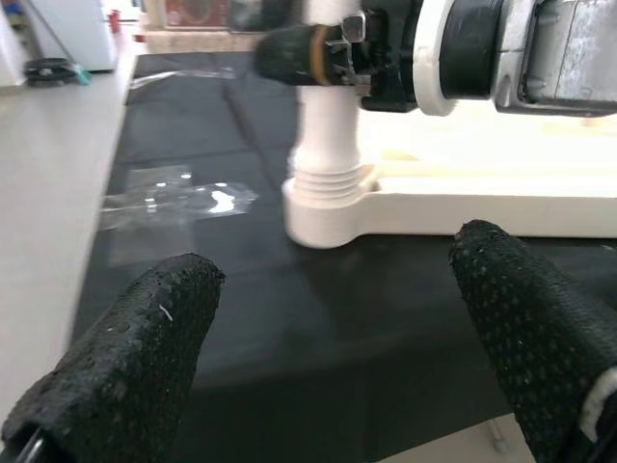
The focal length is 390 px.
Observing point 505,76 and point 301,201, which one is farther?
point 301,201

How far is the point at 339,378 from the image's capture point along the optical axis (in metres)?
0.22

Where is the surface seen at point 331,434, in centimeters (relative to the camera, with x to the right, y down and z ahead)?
(1.4, 11.7, 22.9)

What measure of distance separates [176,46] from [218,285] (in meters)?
1.15

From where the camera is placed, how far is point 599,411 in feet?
0.19

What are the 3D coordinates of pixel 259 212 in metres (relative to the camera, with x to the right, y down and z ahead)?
(-0.038, -0.015, 0.316)

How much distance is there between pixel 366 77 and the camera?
182 millimetres

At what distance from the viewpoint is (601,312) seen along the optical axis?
63 mm

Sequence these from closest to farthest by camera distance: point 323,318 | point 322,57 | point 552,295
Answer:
point 552,295, point 322,57, point 323,318

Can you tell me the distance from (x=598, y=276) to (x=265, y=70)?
9.54 inches

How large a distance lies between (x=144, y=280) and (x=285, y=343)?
14.4 centimetres

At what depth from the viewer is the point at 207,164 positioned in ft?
1.27

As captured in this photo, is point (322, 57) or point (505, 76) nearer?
point (505, 76)

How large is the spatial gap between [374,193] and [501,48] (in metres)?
0.14

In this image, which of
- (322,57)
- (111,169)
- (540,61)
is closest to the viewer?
(540,61)

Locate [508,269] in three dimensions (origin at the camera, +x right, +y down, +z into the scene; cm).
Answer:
(3.9, 0.7, 7.8)

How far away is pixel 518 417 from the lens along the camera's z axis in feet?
0.24

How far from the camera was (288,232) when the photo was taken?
29.3 centimetres

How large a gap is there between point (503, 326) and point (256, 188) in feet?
0.95

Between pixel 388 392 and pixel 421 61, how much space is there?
17.7 cm

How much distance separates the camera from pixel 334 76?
0.19 metres

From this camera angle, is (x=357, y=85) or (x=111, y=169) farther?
(x=111, y=169)

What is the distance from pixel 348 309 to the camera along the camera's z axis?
0.759 feet
